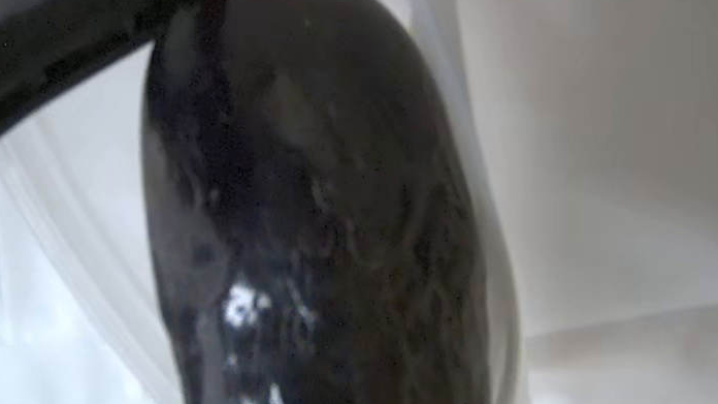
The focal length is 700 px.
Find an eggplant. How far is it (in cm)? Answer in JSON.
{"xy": [309, 205], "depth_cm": 7.6}
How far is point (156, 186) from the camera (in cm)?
8.4
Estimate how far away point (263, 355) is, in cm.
7.5
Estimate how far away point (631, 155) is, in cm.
16.4
